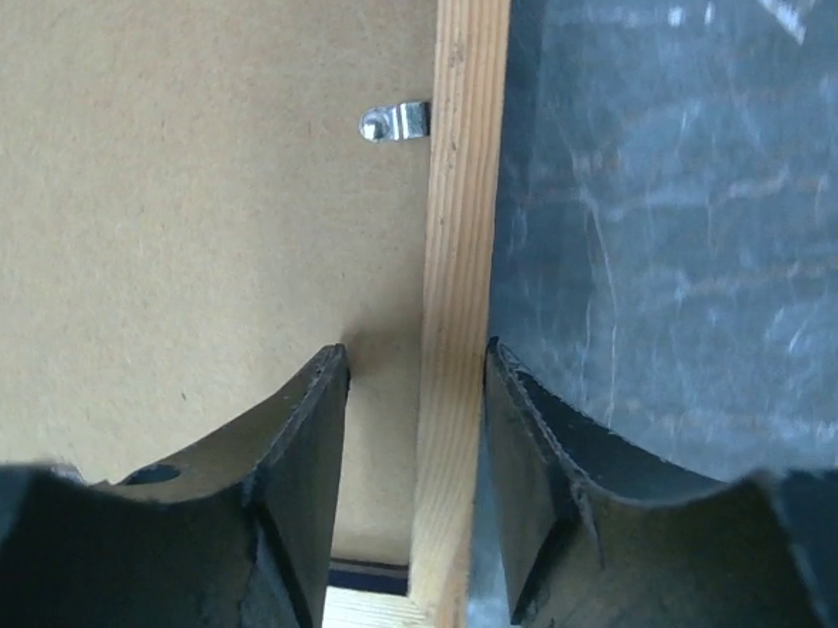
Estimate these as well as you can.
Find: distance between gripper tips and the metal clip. Around 6 cm to the metal clip.
